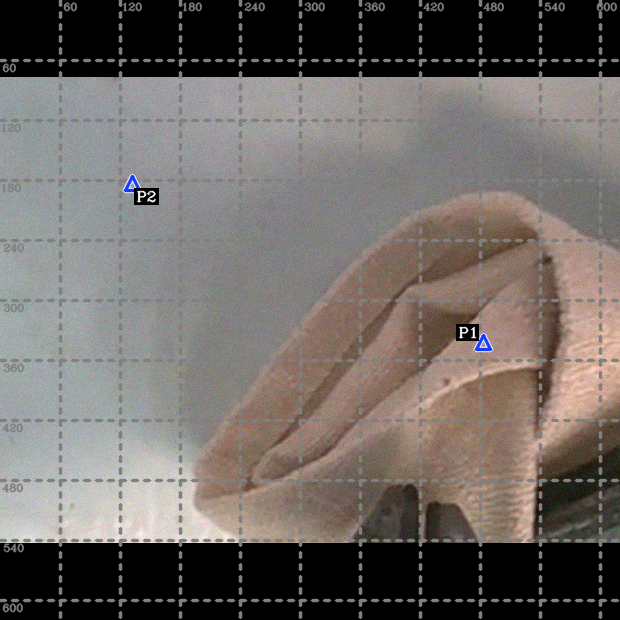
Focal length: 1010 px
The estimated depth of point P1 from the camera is 14.8 cm.
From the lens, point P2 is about 15.4 cm away.
